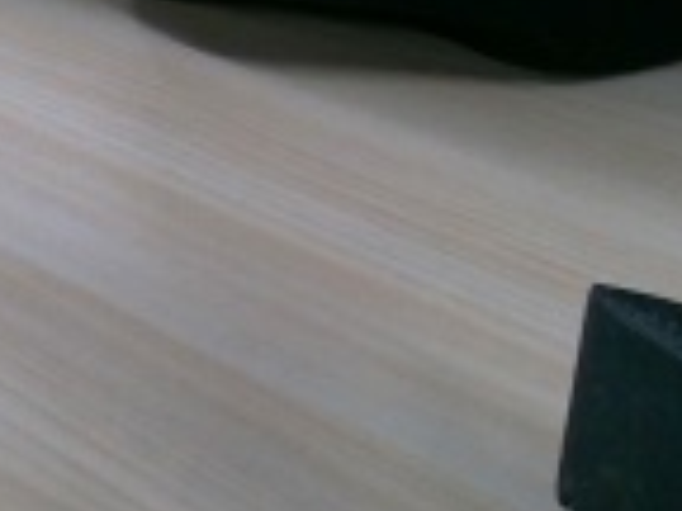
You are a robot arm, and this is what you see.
- What is the true 3D distance from pixel (21, 59) to pixel (494, 380)?
A) 12.2 centimetres
B) 8.0 centimetres
- A
- is the camera less than 10 centimetres away from pixel (428, 144)
A) Yes
B) No
- B
- Along the viewing direction, how far away is pixel (494, 380)?
A) 2.2 centimetres
B) 16.2 centimetres
C) 4.3 centimetres
D) 8.3 centimetres
- B
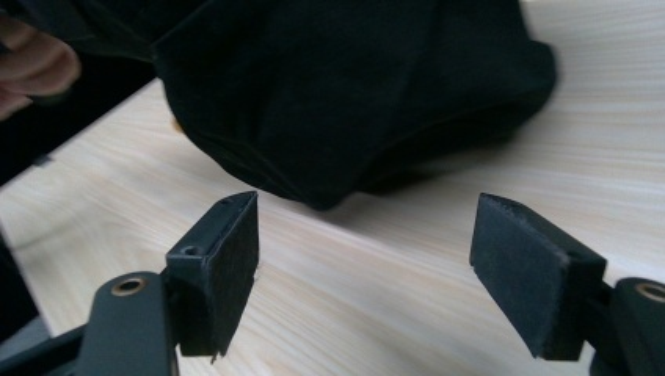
- What is the true 3D distance from pixel (60, 240) to pixel (566, 190)?
A) 20.4 centimetres
B) 41.3 centimetres
C) 29.0 centimetres
- B
- is the camera less than 50 centimetres away from pixel (60, 240)
A) No
B) Yes
- B
- Along the viewing direction, how far away is pixel (566, 190)?
A) 7.6 centimetres
B) 15.4 centimetres
- B
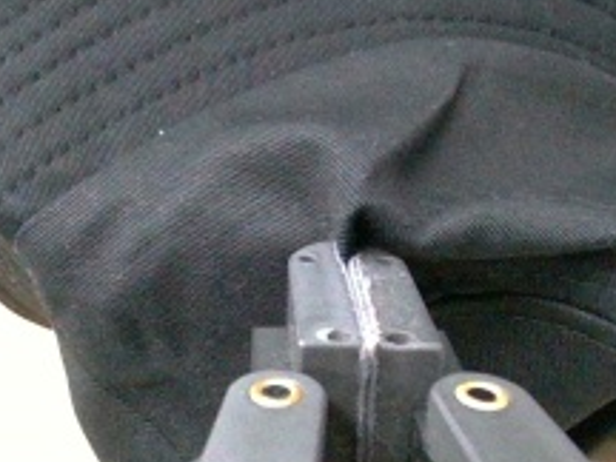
- What is the true 3D distance from pixel (146, 226) to pixel (466, 460)?
A) 13.6 centimetres
B) 6.7 centimetres
- B
- is the camera less than 5 centimetres away from pixel (232, 320)
A) No
B) Yes
- A
- Along the viewing direction, how far away is pixel (146, 226)?
A) 20.1 centimetres
B) 10.7 centimetres
C) 5.7 centimetres
- B
